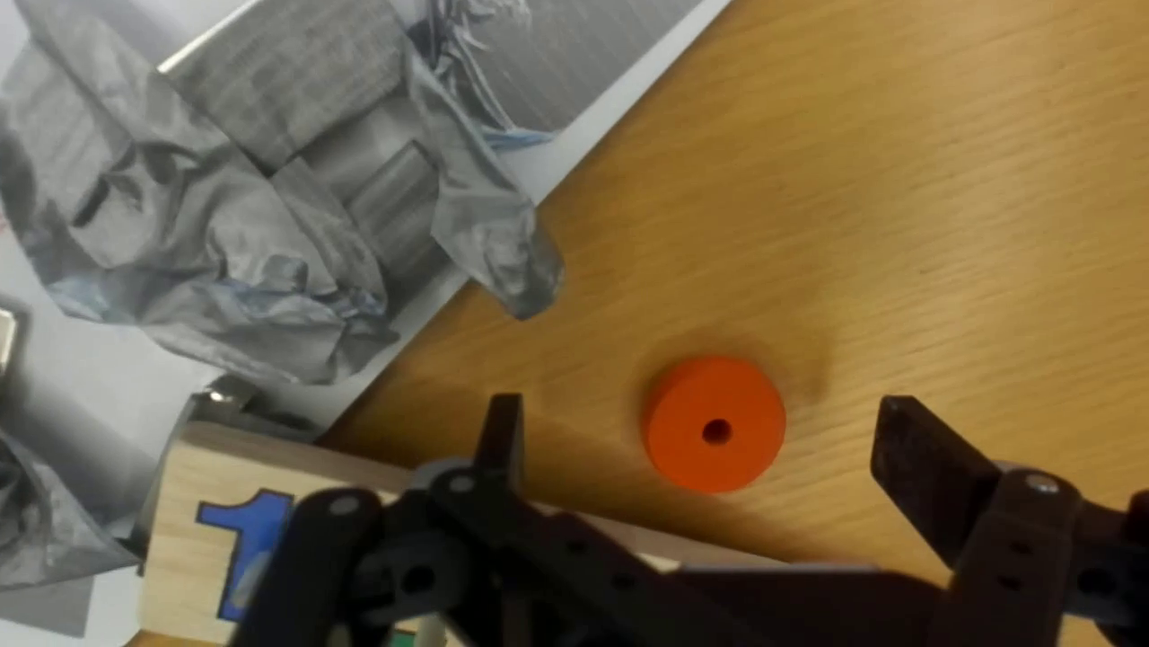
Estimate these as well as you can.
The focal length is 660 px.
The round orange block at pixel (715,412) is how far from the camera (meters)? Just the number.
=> 0.166
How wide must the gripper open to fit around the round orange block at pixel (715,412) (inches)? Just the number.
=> 1.4
